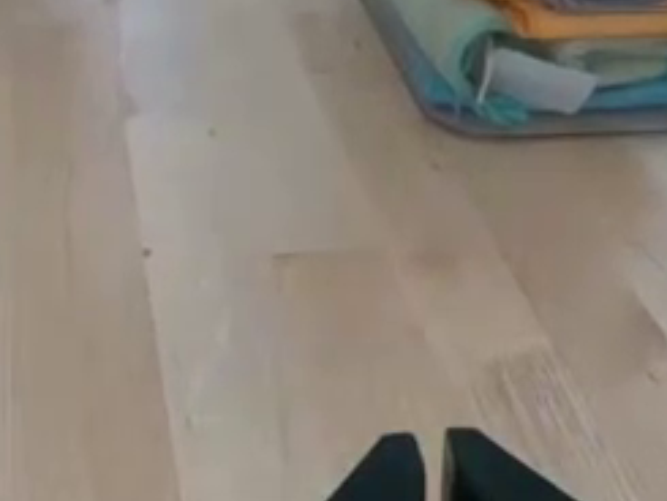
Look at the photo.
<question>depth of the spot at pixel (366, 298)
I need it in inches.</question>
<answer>Roughly 12.8in.</answer>
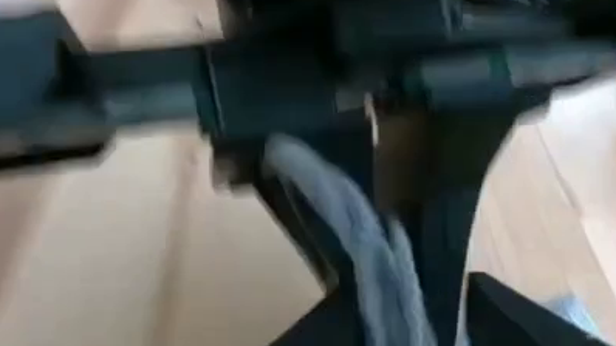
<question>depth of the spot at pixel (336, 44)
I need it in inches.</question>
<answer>Roughly 3.5in.</answer>
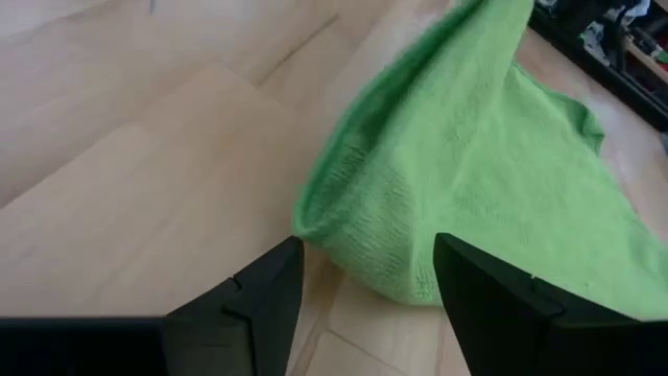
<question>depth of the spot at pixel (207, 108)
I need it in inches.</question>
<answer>Roughly 5.0in.</answer>
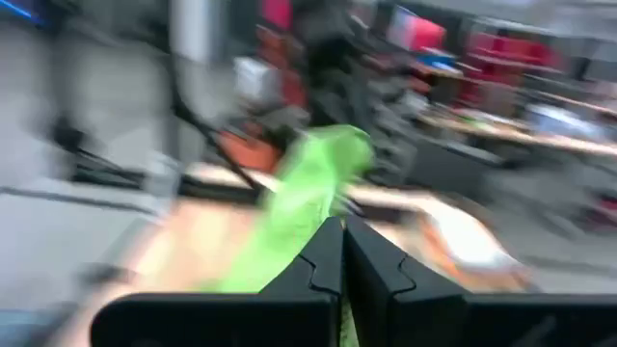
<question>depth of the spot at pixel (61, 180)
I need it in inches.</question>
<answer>Roughly 29.3in.</answer>
